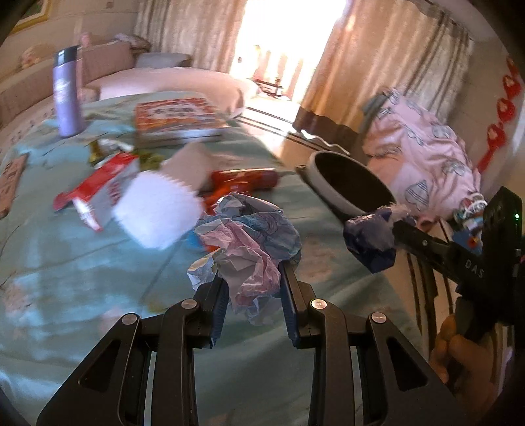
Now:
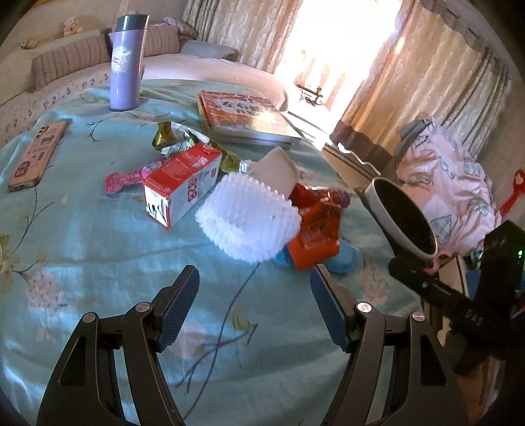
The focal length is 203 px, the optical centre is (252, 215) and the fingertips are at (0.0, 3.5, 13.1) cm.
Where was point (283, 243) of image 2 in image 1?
[184, 228]
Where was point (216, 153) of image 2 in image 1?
[132, 158]
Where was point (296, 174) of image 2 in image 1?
[216, 162]
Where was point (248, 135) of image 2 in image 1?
[173, 136]
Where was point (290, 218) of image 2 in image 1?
[185, 203]
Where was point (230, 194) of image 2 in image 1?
[135, 191]
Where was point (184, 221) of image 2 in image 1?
[112, 222]
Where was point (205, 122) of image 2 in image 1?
[137, 132]
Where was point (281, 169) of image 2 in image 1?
[196, 161]
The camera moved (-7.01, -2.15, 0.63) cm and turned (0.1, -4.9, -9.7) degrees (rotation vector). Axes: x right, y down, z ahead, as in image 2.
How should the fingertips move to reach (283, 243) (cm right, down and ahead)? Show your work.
Match in image 1: (184, 228)
Lens distortion: small
Corrected for the turn = (184, 228) rotated by (-0.1, 4.9, 9.7) degrees = (202, 218)
Shift in x = 202 - 283 = -81 px
Pixels from centre = 202 - 252 = -50 px
Depth = (focal length * move right - pixels from centre * move ahead) / shift = (203 * (-7.01) - (-50) * 0.63) / (-81) = (-1423.03 - (-31.5)) / (-81) = -1391.53 / (-81) = 17.2 cm
Right of the camera = (x - centre x) * depth / focal length = (283 - 252) * 17.2 / 203 = 2.6 cm
Down from the camera = (y - centre y) * depth / focal length = (243 - 215) * 17.2 / 203 = 2.4 cm
From the fingertips = (right, down, depth) - fingertips = (2.6, 2.4, 17.2) - (0.0, 3.5, 13.1) = (2.6, -1.1, 4.1) cm
If I closed now, would that point be between the fingertips? no
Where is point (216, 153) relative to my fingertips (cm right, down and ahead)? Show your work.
Match in image 1: (132, 158)
Lens distortion: too large to triangulate
Estimated depth ~ 19.8 cm
Right of the camera ~ -3.7 cm
Down from the camera ~ -6.3 cm
From the fingertips = (right, down, depth) - fingertips = (-3.7, -6.3, 19.8) - (0.0, 3.5, 13.1) = (-3.7, -9.8, 6.7) cm
If I closed now, would that point be between the fingertips? no
